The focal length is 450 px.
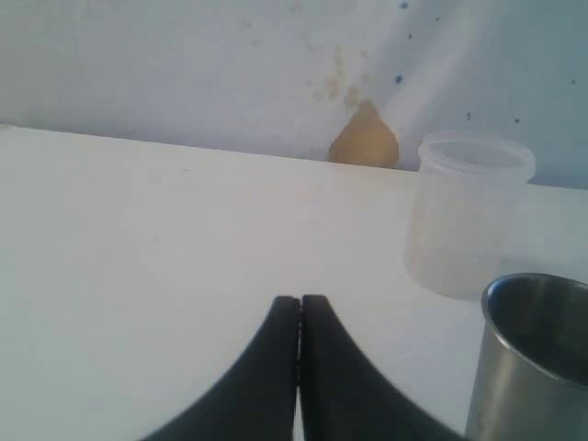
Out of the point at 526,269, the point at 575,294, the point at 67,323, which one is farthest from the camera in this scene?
the point at 526,269

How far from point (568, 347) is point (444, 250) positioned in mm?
162

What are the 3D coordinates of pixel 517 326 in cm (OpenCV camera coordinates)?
(13.5, 7.6, 27.5)

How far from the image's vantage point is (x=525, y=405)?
0.714 ft

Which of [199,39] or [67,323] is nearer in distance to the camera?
[67,323]

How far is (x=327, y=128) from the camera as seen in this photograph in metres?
0.712

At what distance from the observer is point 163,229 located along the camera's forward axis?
0.524m

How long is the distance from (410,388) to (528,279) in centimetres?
13.6

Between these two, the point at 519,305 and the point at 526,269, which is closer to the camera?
the point at 519,305

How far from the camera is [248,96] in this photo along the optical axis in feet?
2.330

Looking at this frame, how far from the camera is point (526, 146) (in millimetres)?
677

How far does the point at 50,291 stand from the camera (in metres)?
0.418

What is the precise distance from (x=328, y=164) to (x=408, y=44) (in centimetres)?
21.0

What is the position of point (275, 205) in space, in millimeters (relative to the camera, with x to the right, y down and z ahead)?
(-23, 7, 591)

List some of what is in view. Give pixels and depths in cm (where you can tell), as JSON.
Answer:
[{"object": "frosted cup", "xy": [469, 216], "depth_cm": 40.4}, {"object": "tumbler", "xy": [537, 359]}]

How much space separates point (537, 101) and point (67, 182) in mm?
661

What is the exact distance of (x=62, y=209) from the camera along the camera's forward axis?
1.804 ft

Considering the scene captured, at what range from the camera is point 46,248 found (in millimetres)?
478
